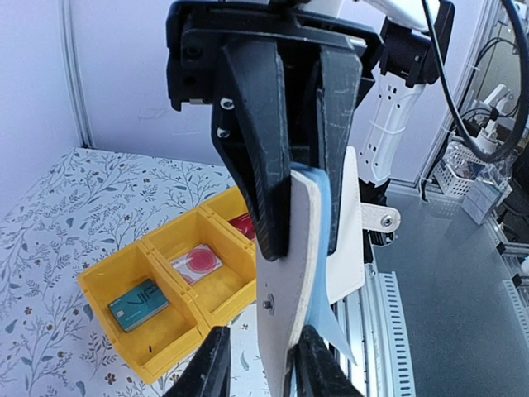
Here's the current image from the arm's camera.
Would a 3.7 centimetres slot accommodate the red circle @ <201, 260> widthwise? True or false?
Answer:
False
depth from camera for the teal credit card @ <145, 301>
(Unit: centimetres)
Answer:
38.9 centimetres
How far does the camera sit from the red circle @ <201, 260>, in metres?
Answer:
0.466 metres
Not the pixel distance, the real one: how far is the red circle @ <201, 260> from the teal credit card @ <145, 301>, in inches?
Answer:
4.7 inches
